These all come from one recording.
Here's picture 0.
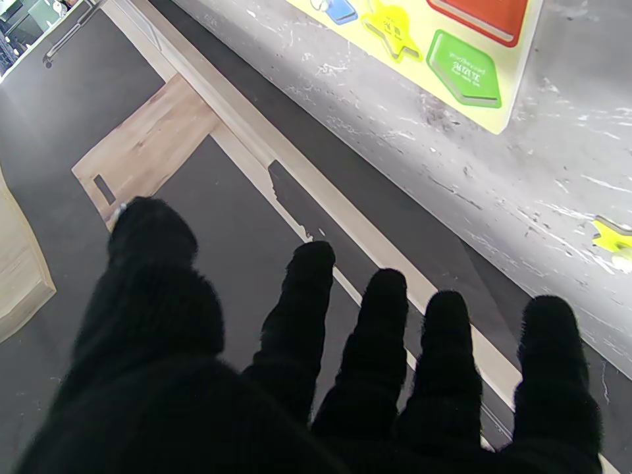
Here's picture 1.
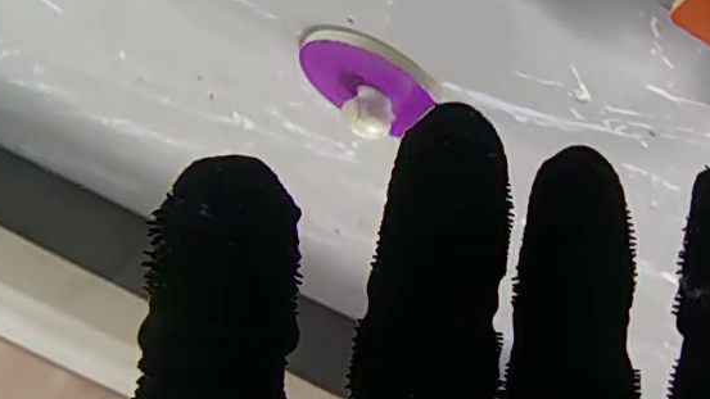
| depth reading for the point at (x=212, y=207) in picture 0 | 57.1 centimeters |
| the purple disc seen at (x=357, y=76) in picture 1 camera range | 18.4 centimeters |
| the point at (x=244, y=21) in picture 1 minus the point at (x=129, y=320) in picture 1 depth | -36.0 centimeters |
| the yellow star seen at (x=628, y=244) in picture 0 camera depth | 18.8 centimeters |
